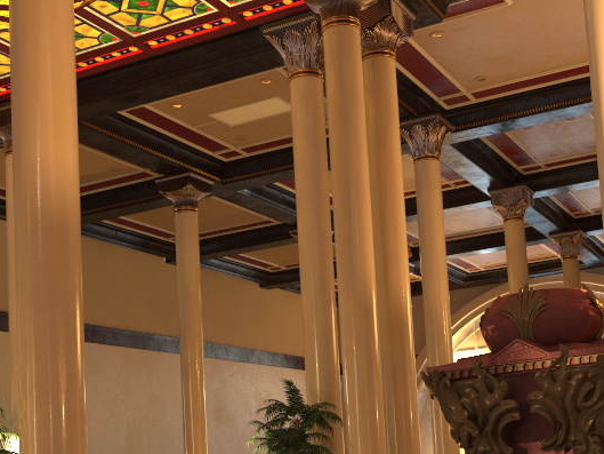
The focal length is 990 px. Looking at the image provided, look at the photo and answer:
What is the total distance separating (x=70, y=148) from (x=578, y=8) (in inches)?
295

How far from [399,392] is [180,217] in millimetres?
6767

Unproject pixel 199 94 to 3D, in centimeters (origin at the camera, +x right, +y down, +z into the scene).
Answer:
(-132, -166, 1324)

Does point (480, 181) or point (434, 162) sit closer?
point (434, 162)

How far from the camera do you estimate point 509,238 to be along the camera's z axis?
667 inches

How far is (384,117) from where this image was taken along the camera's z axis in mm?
10044

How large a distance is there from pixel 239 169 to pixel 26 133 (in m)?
10.3

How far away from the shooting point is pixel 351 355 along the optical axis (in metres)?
8.76

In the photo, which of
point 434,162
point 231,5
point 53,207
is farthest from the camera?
point 434,162

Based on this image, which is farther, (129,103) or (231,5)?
(129,103)

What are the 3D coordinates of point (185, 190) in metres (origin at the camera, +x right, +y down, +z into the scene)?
(-1.73, -0.52, 15.29)

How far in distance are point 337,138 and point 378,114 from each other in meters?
0.95

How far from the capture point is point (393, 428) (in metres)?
9.31

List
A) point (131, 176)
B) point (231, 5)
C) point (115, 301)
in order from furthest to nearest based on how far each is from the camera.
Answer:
point (115, 301) → point (131, 176) → point (231, 5)

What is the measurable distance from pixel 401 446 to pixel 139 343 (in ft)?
37.3

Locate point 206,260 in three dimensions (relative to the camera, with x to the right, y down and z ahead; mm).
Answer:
(-1976, 723, 21083)

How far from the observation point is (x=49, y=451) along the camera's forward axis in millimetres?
5152

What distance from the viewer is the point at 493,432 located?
217 cm

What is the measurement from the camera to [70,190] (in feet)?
18.3

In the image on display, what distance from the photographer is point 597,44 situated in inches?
164

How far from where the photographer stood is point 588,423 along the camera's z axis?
6.77 ft

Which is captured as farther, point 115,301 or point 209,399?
point 209,399

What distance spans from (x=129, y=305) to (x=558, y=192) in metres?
8.50
